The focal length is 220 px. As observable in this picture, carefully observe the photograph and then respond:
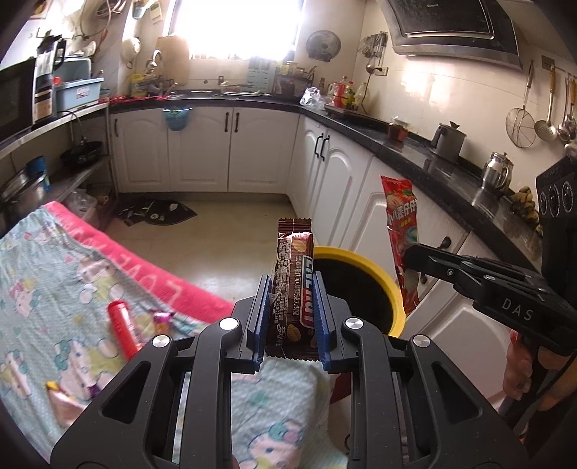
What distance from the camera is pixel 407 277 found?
14.7 cm

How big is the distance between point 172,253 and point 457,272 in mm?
1212

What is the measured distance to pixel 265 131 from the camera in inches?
50.57

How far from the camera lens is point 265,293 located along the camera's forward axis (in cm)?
10.3

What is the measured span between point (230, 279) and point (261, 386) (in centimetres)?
86.0

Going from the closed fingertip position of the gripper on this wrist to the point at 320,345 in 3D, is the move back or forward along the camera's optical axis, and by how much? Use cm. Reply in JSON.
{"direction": "back", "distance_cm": 5.3}

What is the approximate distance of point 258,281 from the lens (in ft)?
3.435

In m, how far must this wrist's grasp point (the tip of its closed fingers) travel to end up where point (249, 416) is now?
0.170

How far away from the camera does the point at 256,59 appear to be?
54.85 inches

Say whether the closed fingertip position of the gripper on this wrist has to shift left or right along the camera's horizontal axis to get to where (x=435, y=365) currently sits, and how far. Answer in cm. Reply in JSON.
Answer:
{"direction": "right", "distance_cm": 4.9}

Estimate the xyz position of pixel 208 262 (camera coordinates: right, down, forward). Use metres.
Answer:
(-0.410, 0.167, 1.081)

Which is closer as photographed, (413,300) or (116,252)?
(413,300)

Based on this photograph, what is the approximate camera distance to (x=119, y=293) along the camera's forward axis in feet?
0.814

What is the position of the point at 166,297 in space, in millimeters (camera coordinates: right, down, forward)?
(-173, 96, 271)

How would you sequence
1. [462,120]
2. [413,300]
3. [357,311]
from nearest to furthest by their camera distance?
[413,300], [357,311], [462,120]

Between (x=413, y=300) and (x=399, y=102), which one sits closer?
(x=413, y=300)

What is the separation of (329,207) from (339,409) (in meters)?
0.797

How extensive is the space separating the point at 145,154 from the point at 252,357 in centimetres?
152.4

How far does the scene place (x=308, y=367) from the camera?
0.744ft

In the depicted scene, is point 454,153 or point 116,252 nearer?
point 116,252

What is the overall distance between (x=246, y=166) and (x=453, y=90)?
133.4 cm

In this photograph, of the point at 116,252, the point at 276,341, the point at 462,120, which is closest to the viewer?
the point at 276,341

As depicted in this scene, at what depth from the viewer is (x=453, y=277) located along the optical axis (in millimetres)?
113

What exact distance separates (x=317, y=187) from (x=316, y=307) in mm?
1001

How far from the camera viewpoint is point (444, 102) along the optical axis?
2.585 feet

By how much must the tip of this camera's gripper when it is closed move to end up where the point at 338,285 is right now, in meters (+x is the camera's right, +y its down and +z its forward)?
(0.123, 0.101, 0.395)

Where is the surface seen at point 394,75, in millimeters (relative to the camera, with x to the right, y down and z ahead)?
(718, -1040, 1110)
